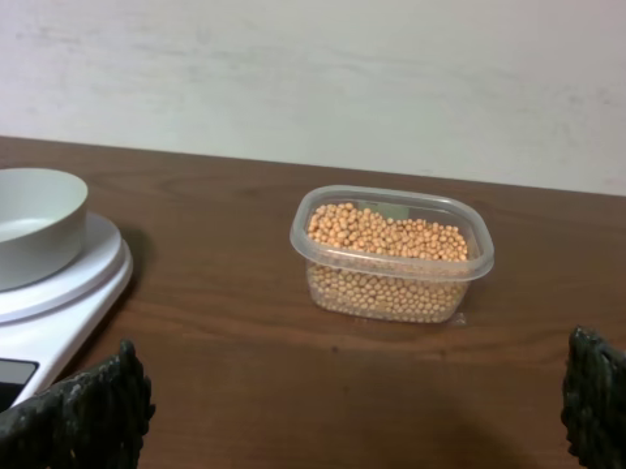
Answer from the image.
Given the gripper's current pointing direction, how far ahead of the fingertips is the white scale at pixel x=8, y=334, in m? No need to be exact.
Approx. 0.15 metres.
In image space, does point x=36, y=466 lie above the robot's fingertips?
No.
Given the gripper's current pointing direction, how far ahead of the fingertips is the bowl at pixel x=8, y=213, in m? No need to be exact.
Approx. 0.25 metres.
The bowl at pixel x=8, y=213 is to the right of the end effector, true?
No.
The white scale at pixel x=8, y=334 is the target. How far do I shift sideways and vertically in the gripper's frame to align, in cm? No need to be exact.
Left by 22 centimetres; down by 11 centimetres.
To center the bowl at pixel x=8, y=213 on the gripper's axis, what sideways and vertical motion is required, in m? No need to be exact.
Left by 0.28 metres; down by 0.06 metres.
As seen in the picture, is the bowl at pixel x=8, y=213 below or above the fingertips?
Above.
